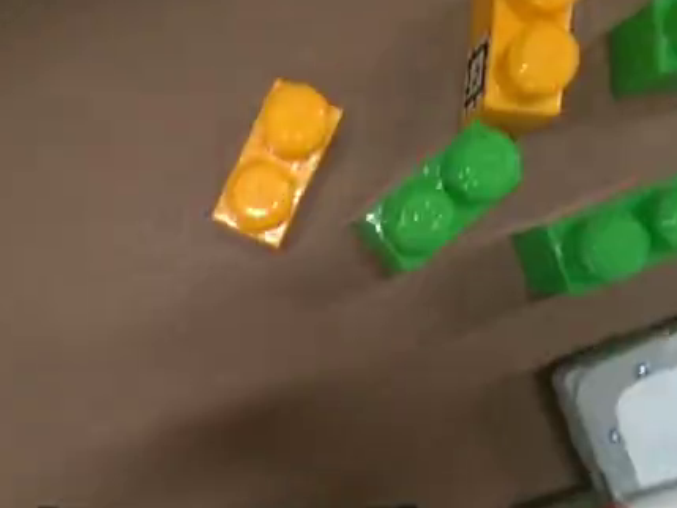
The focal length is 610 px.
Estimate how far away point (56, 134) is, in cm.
28.7
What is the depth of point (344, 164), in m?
0.28
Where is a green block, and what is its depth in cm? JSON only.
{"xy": [460, 183], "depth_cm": 23.4}
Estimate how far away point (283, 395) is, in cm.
29.4
